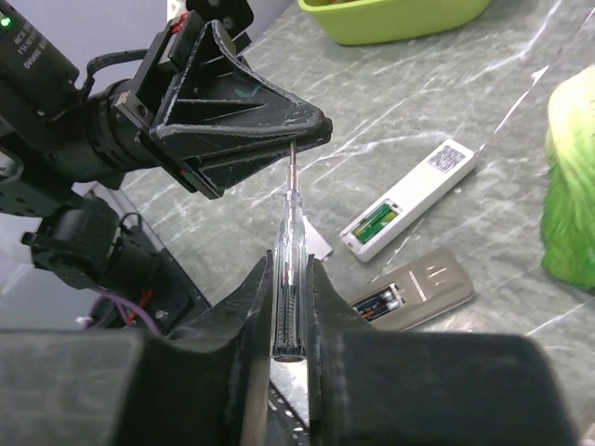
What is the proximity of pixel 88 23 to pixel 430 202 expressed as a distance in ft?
1.90

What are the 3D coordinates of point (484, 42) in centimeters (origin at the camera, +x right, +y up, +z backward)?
(21.9, 21.7, -44.0)

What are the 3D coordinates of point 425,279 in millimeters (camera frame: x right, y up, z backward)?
(101, -49, -305)

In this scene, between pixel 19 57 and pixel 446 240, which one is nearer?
pixel 19 57

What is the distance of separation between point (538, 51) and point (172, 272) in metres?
0.50

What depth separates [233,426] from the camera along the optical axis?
2.78 inches

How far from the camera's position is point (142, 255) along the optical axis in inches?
17.98

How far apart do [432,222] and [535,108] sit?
6.28 inches

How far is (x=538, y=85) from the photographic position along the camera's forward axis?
1.236 feet

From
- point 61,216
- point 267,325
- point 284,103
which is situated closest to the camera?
point 267,325

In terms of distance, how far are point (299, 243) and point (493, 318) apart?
0.22 m

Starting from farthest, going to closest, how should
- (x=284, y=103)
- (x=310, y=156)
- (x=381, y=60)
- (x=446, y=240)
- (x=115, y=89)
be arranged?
(x=381, y=60) → (x=310, y=156) → (x=446, y=240) → (x=115, y=89) → (x=284, y=103)

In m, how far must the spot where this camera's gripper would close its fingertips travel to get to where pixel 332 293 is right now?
0.05

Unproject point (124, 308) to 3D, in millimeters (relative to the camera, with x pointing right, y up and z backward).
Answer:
(-227, -111, -459)

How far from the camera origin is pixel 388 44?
0.52m

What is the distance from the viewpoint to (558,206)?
0.27 metres

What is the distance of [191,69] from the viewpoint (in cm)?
20.5

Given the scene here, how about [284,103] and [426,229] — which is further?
[426,229]

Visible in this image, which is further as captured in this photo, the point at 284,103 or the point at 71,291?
the point at 71,291

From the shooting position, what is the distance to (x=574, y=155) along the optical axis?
0.25 meters

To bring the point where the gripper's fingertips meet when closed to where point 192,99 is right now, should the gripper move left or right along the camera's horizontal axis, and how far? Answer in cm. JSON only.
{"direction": "left", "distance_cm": 5.4}

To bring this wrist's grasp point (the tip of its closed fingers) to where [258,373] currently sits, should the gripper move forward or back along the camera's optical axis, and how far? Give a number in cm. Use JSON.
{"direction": "back", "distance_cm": 6.0}

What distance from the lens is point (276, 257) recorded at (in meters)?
0.14

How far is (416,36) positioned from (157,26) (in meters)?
0.43

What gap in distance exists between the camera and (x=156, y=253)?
493 mm

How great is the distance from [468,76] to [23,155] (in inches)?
17.35

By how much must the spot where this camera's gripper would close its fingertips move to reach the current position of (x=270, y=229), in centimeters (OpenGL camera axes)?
(-3.5, 0.9, -28.9)
